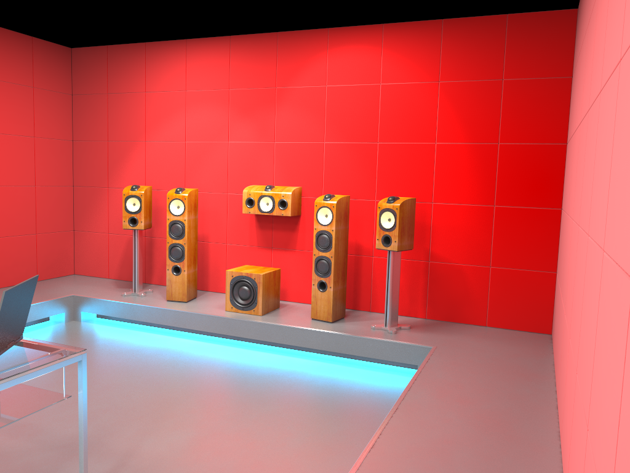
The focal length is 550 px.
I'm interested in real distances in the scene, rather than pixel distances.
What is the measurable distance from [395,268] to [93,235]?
11.7ft

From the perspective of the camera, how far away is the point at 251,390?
3645 mm

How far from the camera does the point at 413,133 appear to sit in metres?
4.62

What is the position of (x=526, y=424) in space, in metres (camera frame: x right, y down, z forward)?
(1.04, 0.93, 2.70)

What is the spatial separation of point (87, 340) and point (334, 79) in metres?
3.10

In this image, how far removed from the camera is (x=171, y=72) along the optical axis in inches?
216

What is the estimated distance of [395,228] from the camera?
416 centimetres

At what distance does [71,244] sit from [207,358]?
2801mm

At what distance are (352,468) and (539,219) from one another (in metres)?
2.85

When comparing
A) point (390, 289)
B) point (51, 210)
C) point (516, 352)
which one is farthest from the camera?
point (51, 210)

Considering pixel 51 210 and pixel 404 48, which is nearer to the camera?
pixel 404 48

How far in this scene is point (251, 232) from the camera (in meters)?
5.29

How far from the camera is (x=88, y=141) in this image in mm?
5965

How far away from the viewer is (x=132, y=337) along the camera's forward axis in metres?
4.75

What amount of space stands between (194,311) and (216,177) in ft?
4.62

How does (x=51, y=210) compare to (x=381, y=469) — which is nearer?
(x=381, y=469)

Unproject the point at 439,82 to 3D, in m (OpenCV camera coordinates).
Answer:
(1.03, -1.27, 4.50)

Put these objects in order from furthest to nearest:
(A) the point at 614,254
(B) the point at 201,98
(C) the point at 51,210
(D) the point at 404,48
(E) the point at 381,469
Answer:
1. (C) the point at 51,210
2. (B) the point at 201,98
3. (D) the point at 404,48
4. (E) the point at 381,469
5. (A) the point at 614,254

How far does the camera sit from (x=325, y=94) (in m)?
4.89

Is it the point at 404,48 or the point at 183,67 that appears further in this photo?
the point at 183,67

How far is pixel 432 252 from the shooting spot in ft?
15.2

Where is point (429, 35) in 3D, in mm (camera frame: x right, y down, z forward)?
(946, -1657, 4499)

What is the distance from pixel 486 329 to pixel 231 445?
2437mm
